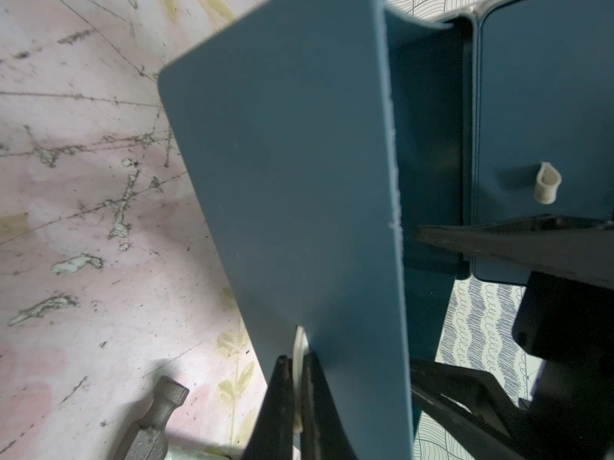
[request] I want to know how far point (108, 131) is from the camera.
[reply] 12.3 cm
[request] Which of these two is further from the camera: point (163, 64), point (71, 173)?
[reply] point (163, 64)
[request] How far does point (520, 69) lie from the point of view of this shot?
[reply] 14.4 cm
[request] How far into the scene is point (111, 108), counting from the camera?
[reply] 12.3 cm
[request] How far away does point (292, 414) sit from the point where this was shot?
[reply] 7.0 cm
